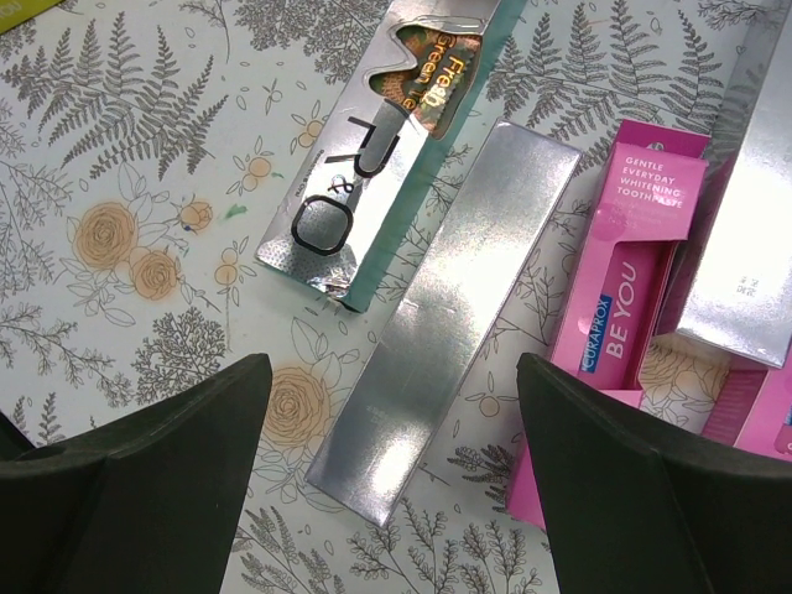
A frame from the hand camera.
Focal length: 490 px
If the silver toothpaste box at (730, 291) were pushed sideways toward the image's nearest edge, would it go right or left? right
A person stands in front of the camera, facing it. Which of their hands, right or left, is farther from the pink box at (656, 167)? right
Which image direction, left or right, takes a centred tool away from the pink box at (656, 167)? left
